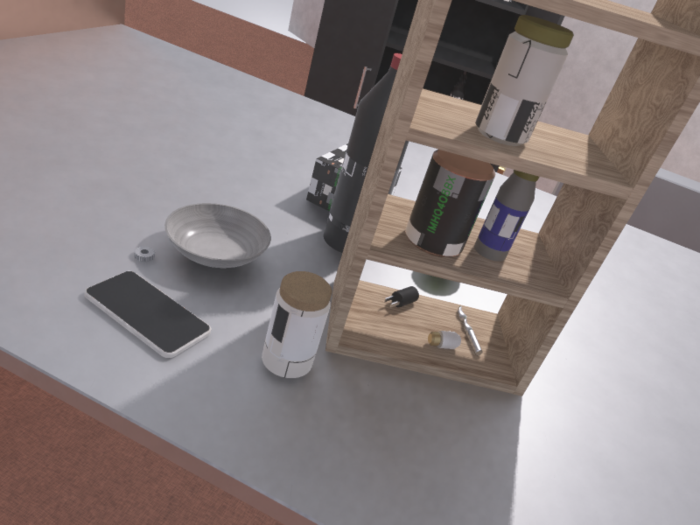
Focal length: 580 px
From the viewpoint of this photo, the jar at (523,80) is 22.2 inches away.
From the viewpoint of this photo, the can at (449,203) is 25.0 inches away.
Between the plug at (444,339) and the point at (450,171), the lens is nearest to the point at (450,171).
